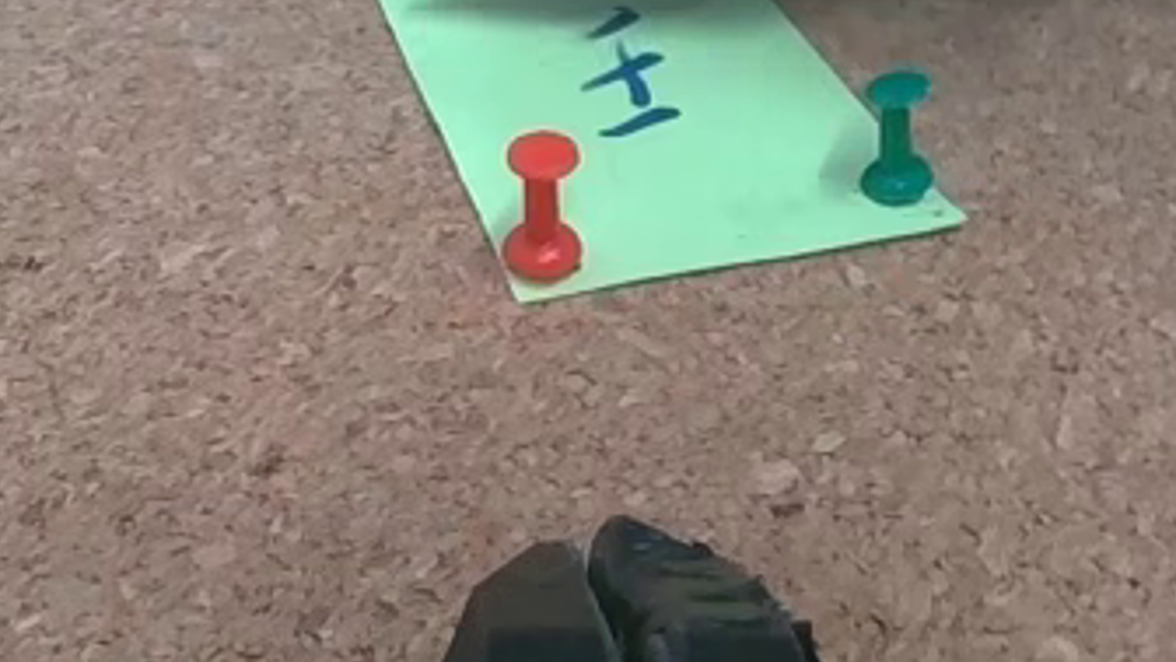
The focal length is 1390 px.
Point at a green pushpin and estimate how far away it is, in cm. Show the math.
Position in the image: (897, 141)
Opposite edges: (897, 71), (897, 204)
Span in the image = 204 - 71 = 133 px
Physical span ≈ 1.4 cm
Distance from the camera = focal length · physical span / span in the image = 1390 · 1.4 / 133 = 14.6 cm
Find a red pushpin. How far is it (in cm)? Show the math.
Position in the image: (540, 197)
Opposite edges: (542, 131), (542, 281)
Span in the image = 281 - 131 = 150 px
Physical span ≈ 1.5 cm
Distance from the camera = focal length · physical span / span in the image = 1390 · 1.5 / 150 = 13.9 cm
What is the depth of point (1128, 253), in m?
0.146
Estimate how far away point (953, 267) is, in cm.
14.4
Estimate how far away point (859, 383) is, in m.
0.131
